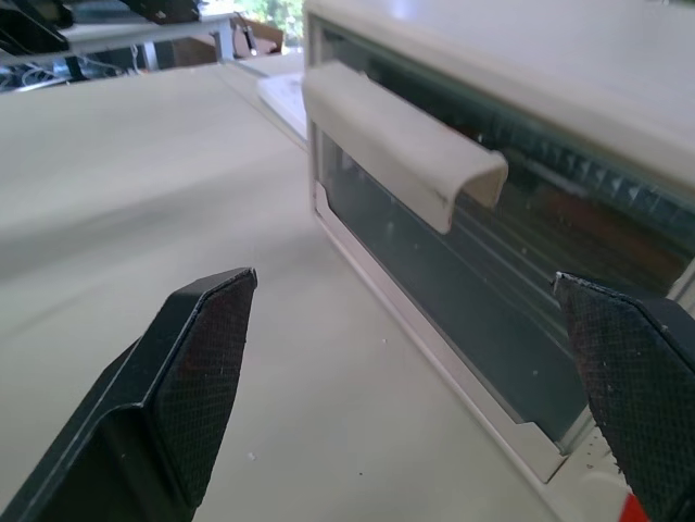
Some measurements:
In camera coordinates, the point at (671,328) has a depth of 0.068 m.
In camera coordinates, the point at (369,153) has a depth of 0.206 m.
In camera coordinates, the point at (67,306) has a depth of 0.330 m.
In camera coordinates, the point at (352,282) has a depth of 0.349 m.
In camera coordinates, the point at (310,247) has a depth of 0.387 m.
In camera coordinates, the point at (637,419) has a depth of 0.071 m.
